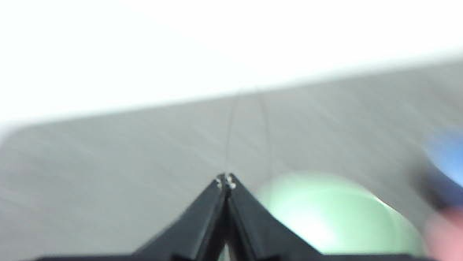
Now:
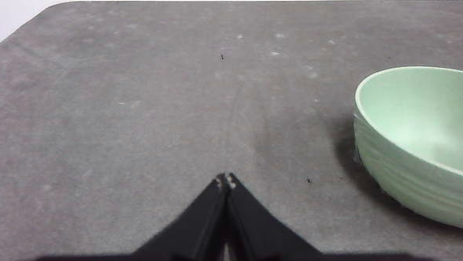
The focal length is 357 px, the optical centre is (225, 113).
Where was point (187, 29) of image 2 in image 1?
[131, 143]
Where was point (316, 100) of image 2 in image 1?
hidden
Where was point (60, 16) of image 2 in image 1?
[11, 145]
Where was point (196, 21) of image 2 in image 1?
[138, 132]
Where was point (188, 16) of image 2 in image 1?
[130, 126]
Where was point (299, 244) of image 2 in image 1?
on the gripper
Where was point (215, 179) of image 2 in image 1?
on the gripper
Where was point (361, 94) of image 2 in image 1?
hidden
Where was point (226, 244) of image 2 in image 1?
on the gripper
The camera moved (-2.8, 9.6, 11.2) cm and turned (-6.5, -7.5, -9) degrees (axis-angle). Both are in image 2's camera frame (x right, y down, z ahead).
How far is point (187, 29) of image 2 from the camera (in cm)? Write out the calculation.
Match in image 1: (131, 143)
Lens distortion: small
Corrected for the turn = (131, 143) rotated by (6.5, 7.5, 9) degrees = (179, 91)
Parallax in y = 91 - 29 = 62 px
Pixels from centre = 91 - 113 = -22 px
Depth = (focal length * move down - pixels from centre * move ahead) / parallax = (357 * 9.6 - (-22) * 11.2) / 62 = (3427.2 - (-246.4)) / 62 = 3673.6 / 62 = 59.3 cm
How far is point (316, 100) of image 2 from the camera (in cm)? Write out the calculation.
Match in image 1: hidden, so can't triangulate
Depth by eye ~ 40.7 cm
